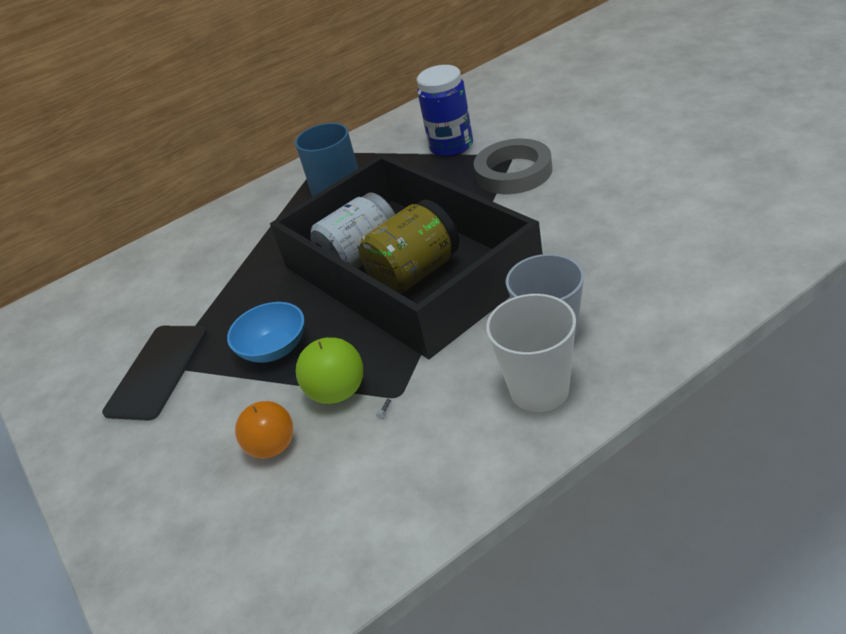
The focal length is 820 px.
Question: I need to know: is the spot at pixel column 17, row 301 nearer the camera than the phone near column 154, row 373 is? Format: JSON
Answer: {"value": false}

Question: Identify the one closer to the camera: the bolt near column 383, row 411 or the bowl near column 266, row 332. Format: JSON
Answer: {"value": "bolt"}

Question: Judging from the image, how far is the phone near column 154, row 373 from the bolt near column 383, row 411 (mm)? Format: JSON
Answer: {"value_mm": 312}

